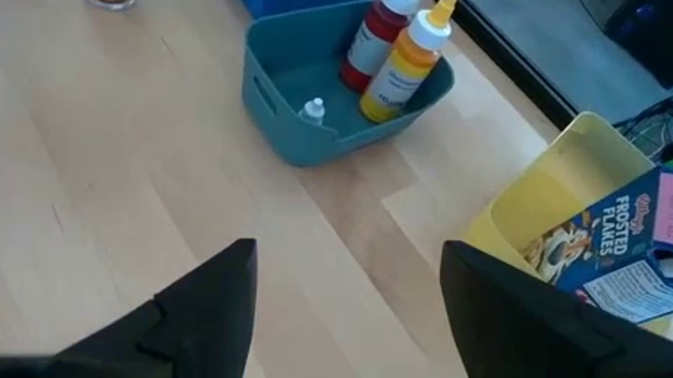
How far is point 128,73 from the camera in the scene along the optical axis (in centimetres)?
34.1

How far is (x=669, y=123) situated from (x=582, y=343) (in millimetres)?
1941

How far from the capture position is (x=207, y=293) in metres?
0.075

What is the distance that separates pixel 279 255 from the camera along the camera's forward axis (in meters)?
0.308

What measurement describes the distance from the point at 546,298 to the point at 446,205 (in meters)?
0.309

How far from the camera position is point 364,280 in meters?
0.321

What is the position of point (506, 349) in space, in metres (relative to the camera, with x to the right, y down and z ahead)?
(0.028, 0.026, 0.080)

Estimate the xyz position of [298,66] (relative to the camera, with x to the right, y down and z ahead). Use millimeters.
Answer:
(-32, -101, 391)

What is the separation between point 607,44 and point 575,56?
13.13 inches

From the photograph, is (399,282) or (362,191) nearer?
(399,282)

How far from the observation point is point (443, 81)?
0.375 m

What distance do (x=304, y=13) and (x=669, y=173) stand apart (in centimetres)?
25.6

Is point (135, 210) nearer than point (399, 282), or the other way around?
point (135, 210)

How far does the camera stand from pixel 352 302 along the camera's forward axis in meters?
0.310

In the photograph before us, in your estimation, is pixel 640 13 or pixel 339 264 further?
pixel 640 13

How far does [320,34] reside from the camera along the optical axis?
14.94 inches

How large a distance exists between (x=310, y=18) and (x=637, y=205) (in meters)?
0.251

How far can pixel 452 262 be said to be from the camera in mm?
101

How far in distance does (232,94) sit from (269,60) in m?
0.038

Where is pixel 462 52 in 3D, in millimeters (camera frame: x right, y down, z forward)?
(132, -145, 506)

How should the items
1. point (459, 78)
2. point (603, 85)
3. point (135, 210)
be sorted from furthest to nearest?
point (603, 85) → point (459, 78) → point (135, 210)

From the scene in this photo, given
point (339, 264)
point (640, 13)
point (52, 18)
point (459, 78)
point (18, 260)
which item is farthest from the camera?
point (640, 13)

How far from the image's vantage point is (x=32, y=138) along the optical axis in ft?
0.948
